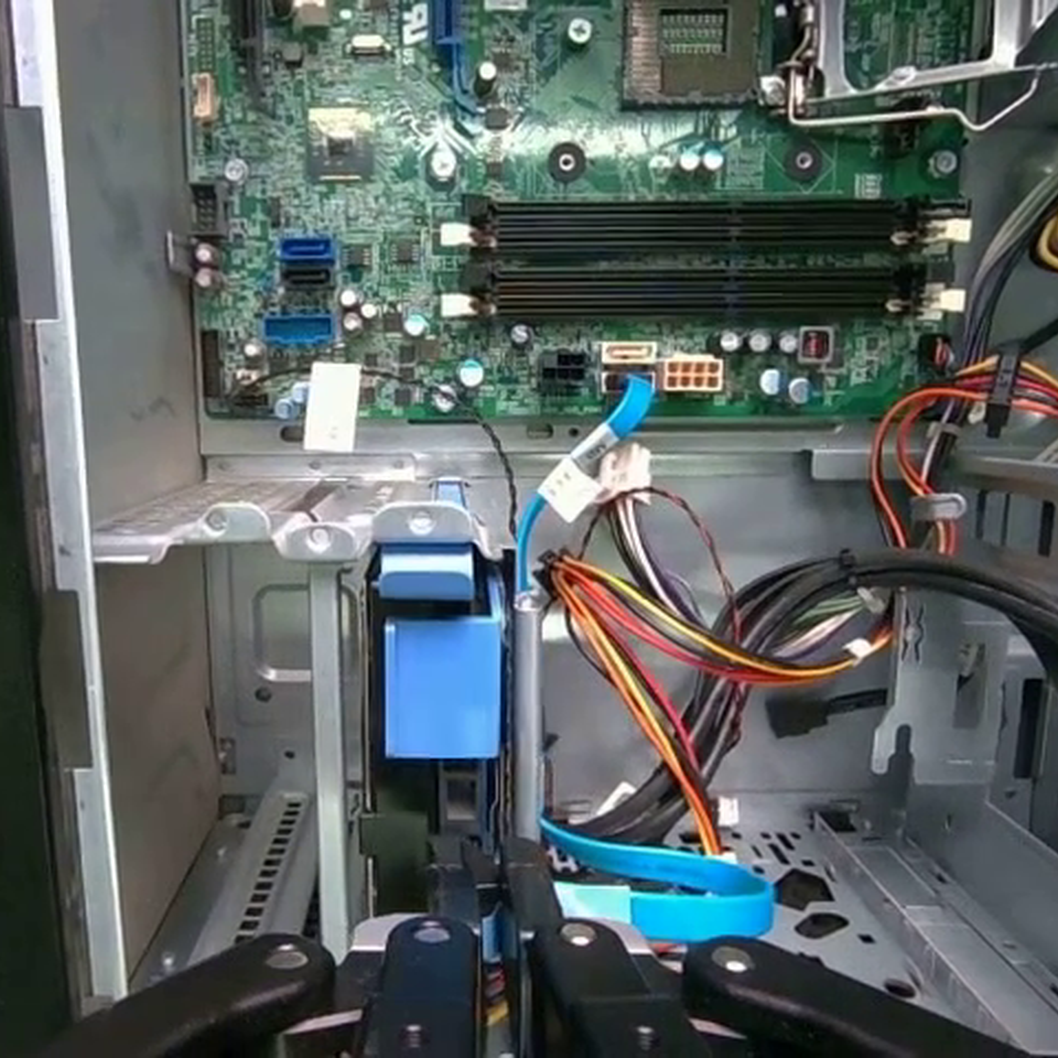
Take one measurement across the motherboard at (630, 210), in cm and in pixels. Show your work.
Actual size ~ 23.7 cm
Edges: (192, 210), (962, 210)
Apparent size = 962 - 192 = 770 px
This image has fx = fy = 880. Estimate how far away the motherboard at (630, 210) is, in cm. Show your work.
Distance = focal length * actual size / apparent size = 880 * 23.7 / 770 = 27.1 cm
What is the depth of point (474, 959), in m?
0.103
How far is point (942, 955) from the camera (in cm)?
23.1
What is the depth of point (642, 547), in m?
0.280
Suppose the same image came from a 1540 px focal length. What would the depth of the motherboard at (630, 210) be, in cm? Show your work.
Distance = focal length * actual size / apparent size = 1540 * 23.7 / 770 = 47.4 cm
